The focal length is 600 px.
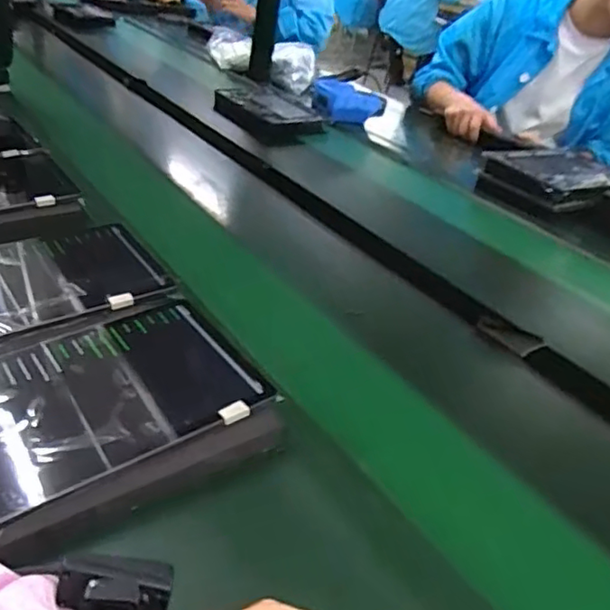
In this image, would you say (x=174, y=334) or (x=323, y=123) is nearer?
(x=174, y=334)

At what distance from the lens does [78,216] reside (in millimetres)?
759

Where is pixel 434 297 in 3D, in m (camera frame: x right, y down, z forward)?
(0.168, -0.012, 0.843)

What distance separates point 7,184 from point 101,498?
2.236ft

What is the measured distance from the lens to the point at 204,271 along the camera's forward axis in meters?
1.042

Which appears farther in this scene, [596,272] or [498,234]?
[498,234]

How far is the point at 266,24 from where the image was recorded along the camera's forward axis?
1.546 meters

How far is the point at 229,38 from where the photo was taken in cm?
180.7

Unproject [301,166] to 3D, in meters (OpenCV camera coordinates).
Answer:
(-0.012, -0.298, 1.291)

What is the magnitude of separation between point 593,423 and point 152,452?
1.536ft

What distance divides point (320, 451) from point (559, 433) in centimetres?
28.9

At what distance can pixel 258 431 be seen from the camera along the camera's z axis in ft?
1.679

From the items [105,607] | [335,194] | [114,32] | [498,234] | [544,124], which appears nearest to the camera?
[105,607]

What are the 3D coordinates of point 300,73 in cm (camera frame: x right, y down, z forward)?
(-1.9, -63.2, 163.2)

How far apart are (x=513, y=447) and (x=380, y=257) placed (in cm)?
35.8

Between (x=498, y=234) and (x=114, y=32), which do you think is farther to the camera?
(x=114, y=32)

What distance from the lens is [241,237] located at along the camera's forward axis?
104.7 cm

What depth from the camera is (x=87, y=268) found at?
660 millimetres

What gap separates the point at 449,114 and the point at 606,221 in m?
0.484

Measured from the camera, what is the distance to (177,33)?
84.86 inches

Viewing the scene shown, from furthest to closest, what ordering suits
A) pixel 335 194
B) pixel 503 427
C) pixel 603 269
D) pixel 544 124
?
pixel 544 124
pixel 335 194
pixel 603 269
pixel 503 427

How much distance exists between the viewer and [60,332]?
21.96 inches

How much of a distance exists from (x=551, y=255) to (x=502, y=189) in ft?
0.590
